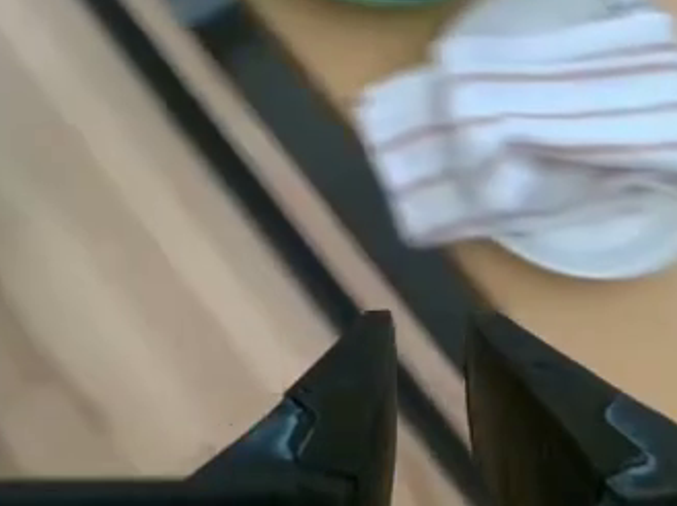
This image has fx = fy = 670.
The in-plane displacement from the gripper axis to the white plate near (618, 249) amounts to 17 cm to the right and 11 cm down.
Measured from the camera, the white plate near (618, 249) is 46 cm away.
